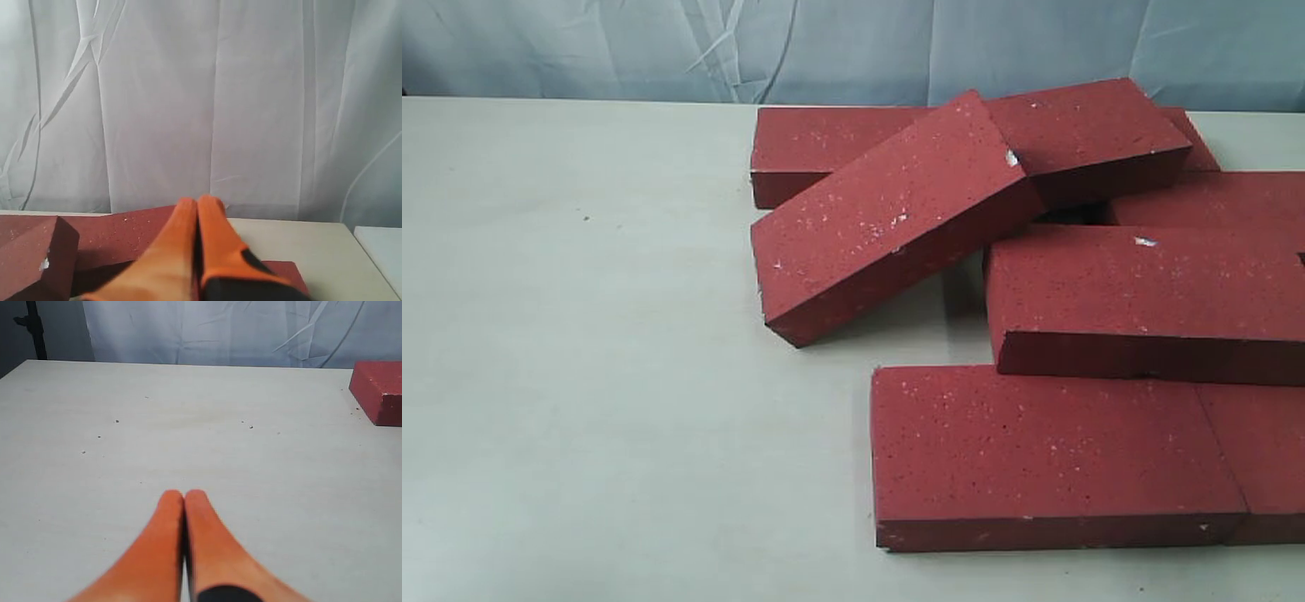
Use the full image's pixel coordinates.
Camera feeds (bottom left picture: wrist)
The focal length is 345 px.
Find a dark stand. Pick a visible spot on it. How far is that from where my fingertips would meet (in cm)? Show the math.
Where the fingertips would meet: pixel (185, 517), depth ≈ 12.0 cm
Dark stand: pixel (32, 318), depth ≈ 70.8 cm
Forward = object depth - fingertip depth = 70.8 - 12.0 = 58.8 cm
Right of the fingertips ≈ -30.1 cm
Down from the fingertips ≈ -24.9 cm
Total distance = √(forward² + right² + down²) = √(58.8² + (-30.1)² + (-24.9)²) = 70.6 cm
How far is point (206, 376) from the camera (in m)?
0.65
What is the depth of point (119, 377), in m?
0.65
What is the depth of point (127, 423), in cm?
51.0
